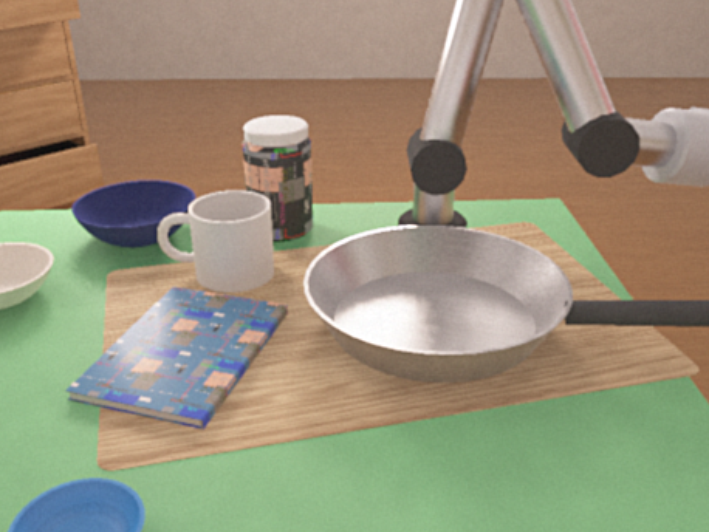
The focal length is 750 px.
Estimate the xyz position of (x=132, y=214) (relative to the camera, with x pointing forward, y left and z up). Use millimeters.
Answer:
(918, 273, 64)

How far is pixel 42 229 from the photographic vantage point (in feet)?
2.963

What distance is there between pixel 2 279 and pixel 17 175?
4.360 ft

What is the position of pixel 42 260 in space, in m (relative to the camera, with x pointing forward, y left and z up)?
(0.778, 0.327, 0.006)

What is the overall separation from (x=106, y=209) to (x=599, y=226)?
181.2 centimetres

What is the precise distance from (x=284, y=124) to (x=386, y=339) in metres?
0.294

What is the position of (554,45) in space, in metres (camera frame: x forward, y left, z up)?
(0.711, -0.184, 0.203)

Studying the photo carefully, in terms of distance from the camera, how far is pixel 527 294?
2.412ft

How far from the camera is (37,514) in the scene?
47.7 cm

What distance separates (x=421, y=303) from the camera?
0.735 metres

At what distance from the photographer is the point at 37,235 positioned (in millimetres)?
888

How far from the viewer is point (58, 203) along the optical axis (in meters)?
2.080

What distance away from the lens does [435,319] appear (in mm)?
710

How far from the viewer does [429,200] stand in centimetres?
80.9

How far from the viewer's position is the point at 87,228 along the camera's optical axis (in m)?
0.820

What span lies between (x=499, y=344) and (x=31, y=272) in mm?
485

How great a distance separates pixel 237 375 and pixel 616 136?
1.352 feet
